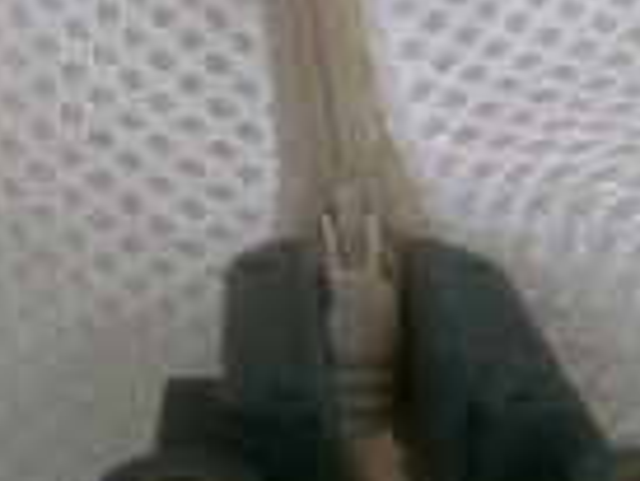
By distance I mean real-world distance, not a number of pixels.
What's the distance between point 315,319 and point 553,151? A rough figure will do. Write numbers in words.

Three centimetres.

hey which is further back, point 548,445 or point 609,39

Point 609,39.

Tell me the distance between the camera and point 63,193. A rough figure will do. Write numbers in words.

Ten centimetres.

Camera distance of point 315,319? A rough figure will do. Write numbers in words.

Eight centimetres.

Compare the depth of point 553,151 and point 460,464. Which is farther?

Point 553,151.

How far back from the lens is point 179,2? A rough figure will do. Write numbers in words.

Ten centimetres.

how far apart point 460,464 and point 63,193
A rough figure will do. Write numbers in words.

Five centimetres.

